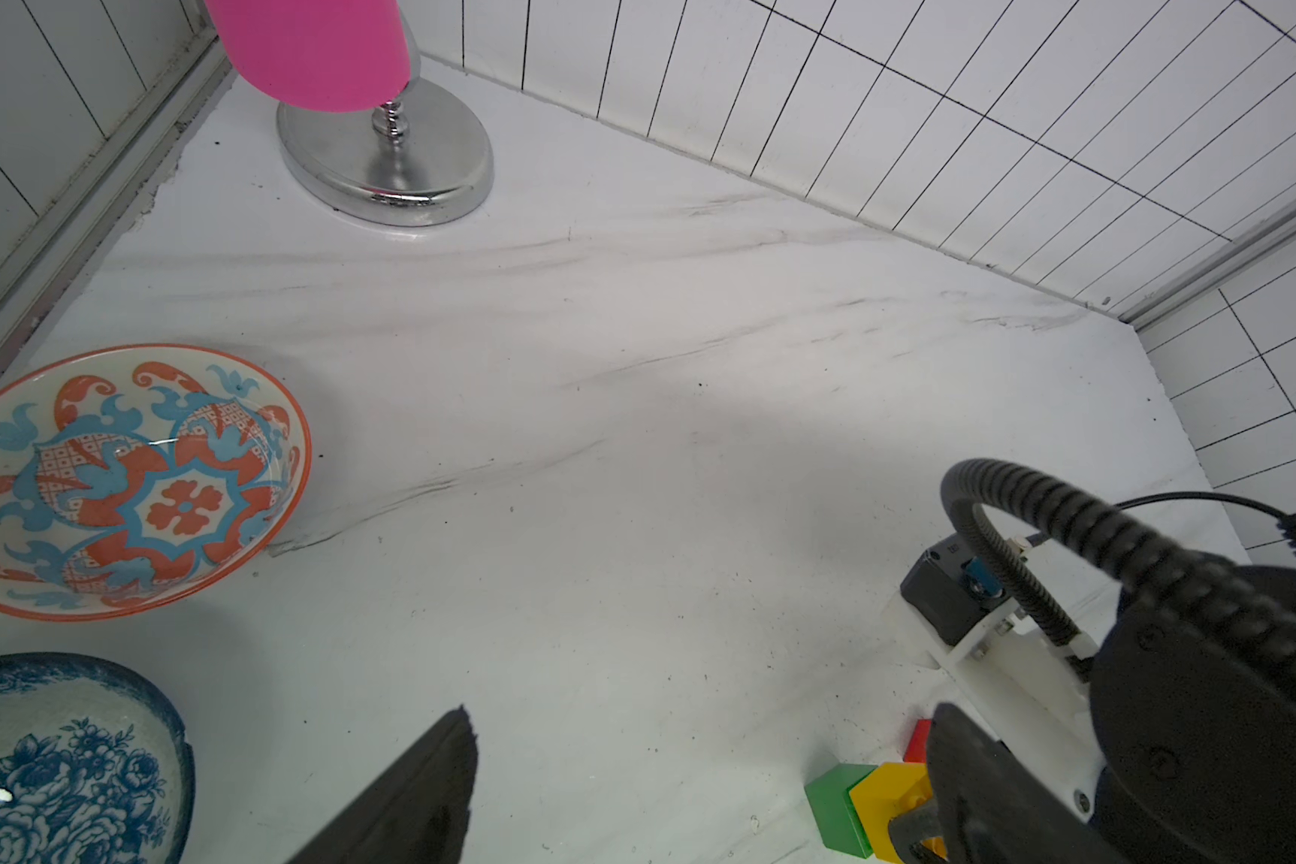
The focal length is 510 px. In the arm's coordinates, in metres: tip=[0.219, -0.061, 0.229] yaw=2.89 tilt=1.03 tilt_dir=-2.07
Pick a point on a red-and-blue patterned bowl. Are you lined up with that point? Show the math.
Red-and-blue patterned bowl: pixel (122, 478)
Spot straight below the gripper: (527, 740)
Error right in the picture ~ -0.207 m
Error up in the picture ~ 0.104 m
Picture right, in the arm's axes = (cos(yaw), sin(yaw)) = (cos(2.89), sin(2.89)) = (-0.969, 0.249)
Picture up, in the arm's axes = (-sin(yaw), cos(yaw)) = (-0.249, -0.969)
Move = error right * picture right + error up * picture up = -0.207 * (-0.969, 0.249) + 0.104 * (-0.249, -0.969) = (0.175, -0.152) m
New position = tip + move = (0.219, -0.061) + (0.175, -0.152) = (0.394, -0.213) m
Length of the move = sqrt(0.175**2 + (-0.152)**2) = 0.232 m
Lined up (within 0.02 m)? 0.232 >= 0.02, so no
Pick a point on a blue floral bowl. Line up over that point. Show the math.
Blue floral bowl: pixel (97, 831)
Spot straight below the gripper: (527, 740)
Error right in the picture ~ -0.163 m
Error up in the picture ~ -0.029 m
Picture right, in the arm's axes = (cos(yaw), sin(yaw)) = (cos(2.89), sin(2.89)) = (-0.969, 0.249)
Picture up, in the arm's axes = (-sin(yaw), cos(yaw)) = (-0.249, -0.969)
Move = error right * picture right + error up * picture up = -0.163 * (-0.969, 0.249) + (-0.029) * (-0.249, -0.969) = (0.165, -0.012) m
New position = tip + move = (0.219, -0.061) + (0.165, -0.012) = (0.384, -0.073) m
Length of the move = sqrt(0.165**2 + (-0.012)**2) = 0.165 m
Already lined up (within 0.02 m)? 0.165 >= 0.02, so no
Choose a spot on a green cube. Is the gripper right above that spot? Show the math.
Green cube: pixel (829, 790)
Spot straight below the gripper: (527, 740)
Error right in the picture ~ 0.174 m
Error up in the picture ~ -0.025 m
Picture right, in the arm's axes = (cos(yaw), sin(yaw)) = (cos(2.89), sin(2.89)) = (-0.969, 0.249)
Picture up, in the arm's axes = (-sin(yaw), cos(yaw)) = (-0.249, -0.969)
Move = error right * picture right + error up * picture up = 0.174 * (-0.969, 0.249) + (-0.025) * (-0.249, -0.969) = (-0.162, 0.068) m
New position = tip + move = (0.219, -0.061) + (-0.162, 0.068) = (0.057, 0.007) m
Length of the move = sqrt((-0.162)**2 + 0.068**2) = 0.176 m
Lined up (within 0.02 m)? 0.176 >= 0.02, so no
